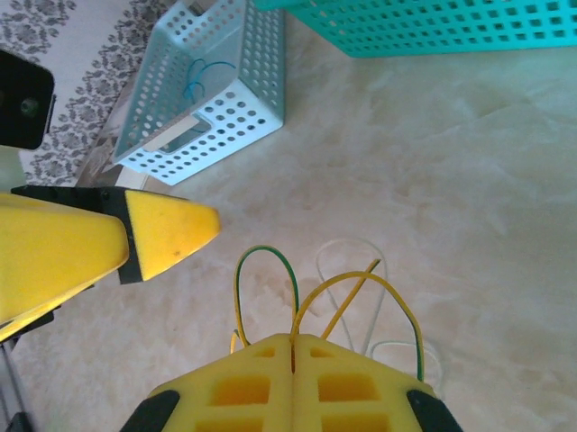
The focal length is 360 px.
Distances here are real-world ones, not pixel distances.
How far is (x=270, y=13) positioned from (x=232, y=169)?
20.3cm

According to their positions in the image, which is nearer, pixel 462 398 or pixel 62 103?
pixel 462 398

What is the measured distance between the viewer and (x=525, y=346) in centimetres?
18.2

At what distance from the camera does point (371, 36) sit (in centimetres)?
29.9

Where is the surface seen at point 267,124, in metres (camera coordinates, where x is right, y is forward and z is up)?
(-0.023, 0.378, 0.102)

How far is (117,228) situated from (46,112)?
0.12 m

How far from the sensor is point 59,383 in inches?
17.68

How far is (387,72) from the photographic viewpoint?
324 mm

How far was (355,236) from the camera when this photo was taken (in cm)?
27.2

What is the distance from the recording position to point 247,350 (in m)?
0.08

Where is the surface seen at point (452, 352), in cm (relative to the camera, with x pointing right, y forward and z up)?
(9.3, 20.1, -7.6)

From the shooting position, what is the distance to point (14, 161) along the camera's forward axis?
17.3cm

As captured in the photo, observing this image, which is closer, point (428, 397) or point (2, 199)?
point (428, 397)

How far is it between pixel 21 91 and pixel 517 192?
0.27 m

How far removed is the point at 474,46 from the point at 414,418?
0.942ft

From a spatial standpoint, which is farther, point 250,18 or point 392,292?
point 250,18

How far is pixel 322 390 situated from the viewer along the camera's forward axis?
70 mm
